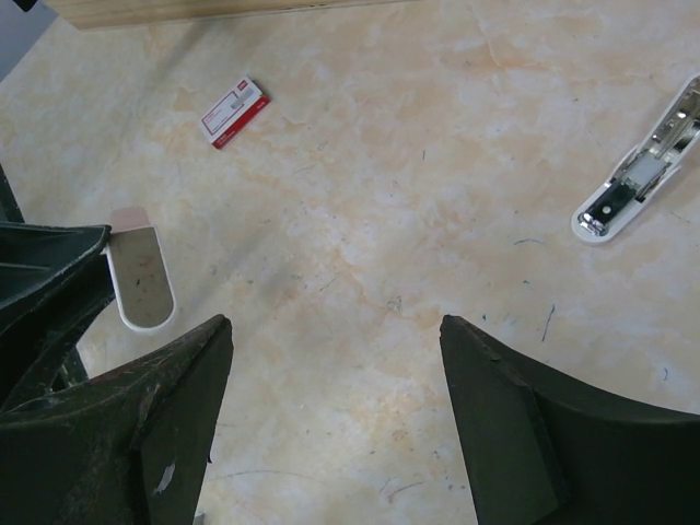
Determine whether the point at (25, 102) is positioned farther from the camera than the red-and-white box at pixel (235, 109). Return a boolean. True
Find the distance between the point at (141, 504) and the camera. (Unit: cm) It's roughly 8.1 cm from the lens.
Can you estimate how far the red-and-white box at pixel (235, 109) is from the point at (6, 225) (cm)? They're about 22.6 cm apart.
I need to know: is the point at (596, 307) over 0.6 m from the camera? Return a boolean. False
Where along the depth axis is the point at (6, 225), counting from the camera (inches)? Close to 9.1 in.
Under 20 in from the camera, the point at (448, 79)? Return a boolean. True
